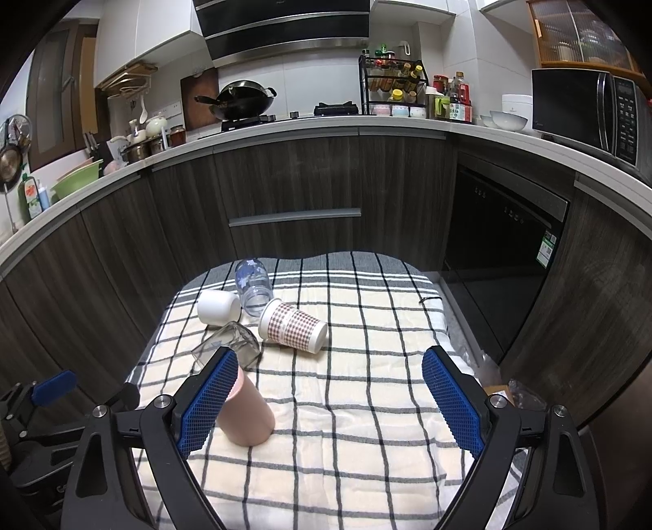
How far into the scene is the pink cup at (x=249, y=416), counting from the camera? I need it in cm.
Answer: 24.2
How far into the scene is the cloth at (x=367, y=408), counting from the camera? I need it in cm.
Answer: 30.2
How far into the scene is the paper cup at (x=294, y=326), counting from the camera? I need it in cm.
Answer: 37.0
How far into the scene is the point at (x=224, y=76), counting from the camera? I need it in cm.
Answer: 107.4
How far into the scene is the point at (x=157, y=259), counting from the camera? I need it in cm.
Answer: 102.7
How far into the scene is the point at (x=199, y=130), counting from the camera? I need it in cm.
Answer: 124.8
